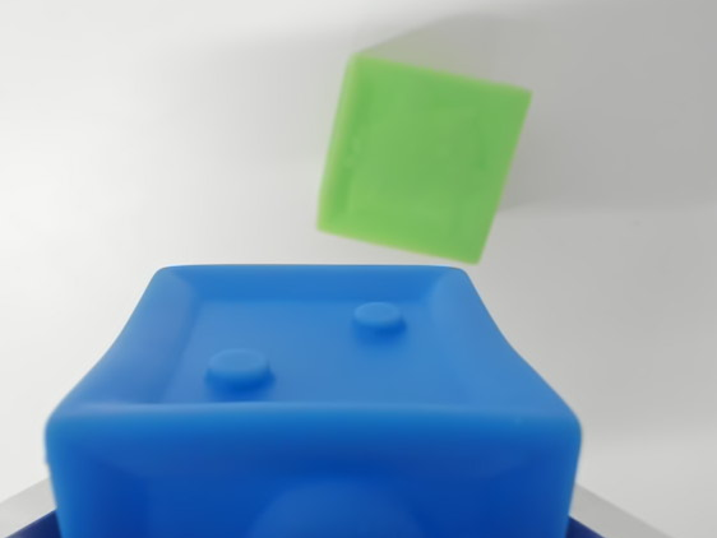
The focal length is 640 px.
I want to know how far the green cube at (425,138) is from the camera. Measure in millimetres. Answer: Roughly 193 millimetres
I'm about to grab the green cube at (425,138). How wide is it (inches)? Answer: Roughly 2.1 inches
